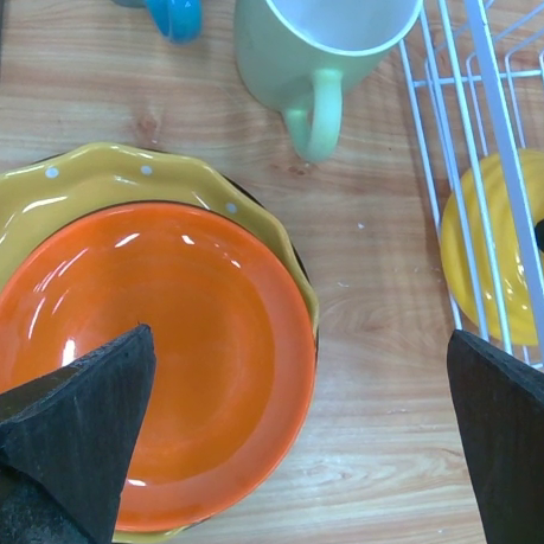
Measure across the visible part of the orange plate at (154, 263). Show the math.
Physical span ≈ 15.1 cm
Edges: (44, 242), (273, 467)
Apparent span = sqrt((273 - 44)^2 + (467 - 242)^2) = 321 px
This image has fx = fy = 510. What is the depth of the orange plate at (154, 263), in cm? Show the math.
Distance = focal length * physical span / apparent span = 510 * 15.1 / 321 = 24.0 cm
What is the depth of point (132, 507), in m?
0.234
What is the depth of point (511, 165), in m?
0.228
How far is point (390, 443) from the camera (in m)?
0.325
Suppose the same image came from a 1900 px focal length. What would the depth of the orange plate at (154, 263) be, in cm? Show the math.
Distance = focal length * physical span / apparent span = 1900 * 15.1 / 321 = 89.4 cm
